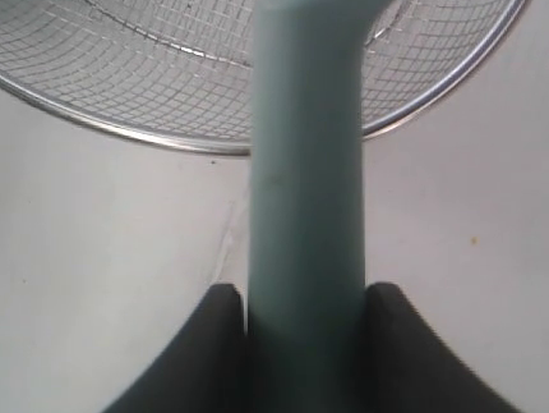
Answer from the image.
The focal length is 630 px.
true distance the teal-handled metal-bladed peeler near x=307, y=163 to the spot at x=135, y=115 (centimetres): 17
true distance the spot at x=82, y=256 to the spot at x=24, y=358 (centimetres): 6
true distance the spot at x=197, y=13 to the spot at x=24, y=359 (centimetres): 19
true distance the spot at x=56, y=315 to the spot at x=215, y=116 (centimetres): 12
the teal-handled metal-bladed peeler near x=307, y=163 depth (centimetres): 11
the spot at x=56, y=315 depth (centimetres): 31
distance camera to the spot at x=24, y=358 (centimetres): 32
